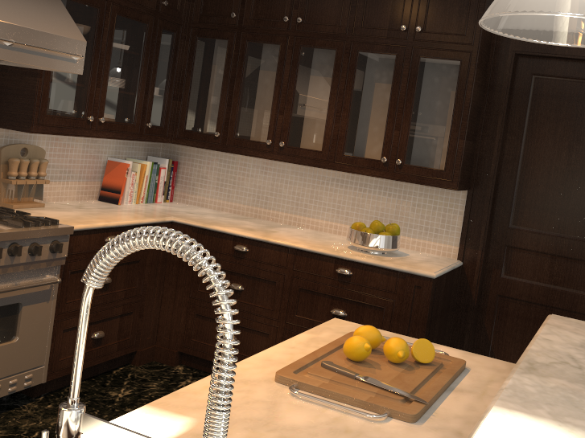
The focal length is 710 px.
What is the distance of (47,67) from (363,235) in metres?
1.87

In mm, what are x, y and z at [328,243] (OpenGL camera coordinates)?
(216, -146, -4222)

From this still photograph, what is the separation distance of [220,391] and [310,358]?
133 centimetres

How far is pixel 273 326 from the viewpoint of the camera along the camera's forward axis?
4.19 meters

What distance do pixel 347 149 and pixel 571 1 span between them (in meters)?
3.11

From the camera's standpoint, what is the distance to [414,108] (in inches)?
160

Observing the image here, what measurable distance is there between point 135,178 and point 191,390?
125 inches

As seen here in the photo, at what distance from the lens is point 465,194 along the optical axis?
13.9 ft

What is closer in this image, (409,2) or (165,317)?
(409,2)

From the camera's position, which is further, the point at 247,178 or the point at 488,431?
the point at 247,178

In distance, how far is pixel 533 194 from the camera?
4.16m

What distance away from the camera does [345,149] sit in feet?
14.0

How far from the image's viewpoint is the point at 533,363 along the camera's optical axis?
1.66m

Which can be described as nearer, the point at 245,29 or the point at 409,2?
the point at 409,2

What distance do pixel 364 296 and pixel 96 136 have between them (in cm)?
180

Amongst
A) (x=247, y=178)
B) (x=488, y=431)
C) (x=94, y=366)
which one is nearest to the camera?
(x=488, y=431)

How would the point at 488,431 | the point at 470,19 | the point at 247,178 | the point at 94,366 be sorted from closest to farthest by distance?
the point at 488,431 < the point at 470,19 < the point at 94,366 < the point at 247,178

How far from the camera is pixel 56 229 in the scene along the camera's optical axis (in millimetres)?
3525

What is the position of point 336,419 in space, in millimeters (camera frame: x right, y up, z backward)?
(103, -459, -1670)

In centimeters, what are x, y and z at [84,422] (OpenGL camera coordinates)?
(-22, -22, -80)

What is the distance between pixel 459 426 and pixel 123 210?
10.3ft

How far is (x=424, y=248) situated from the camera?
4.38m

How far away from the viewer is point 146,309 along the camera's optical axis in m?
4.41
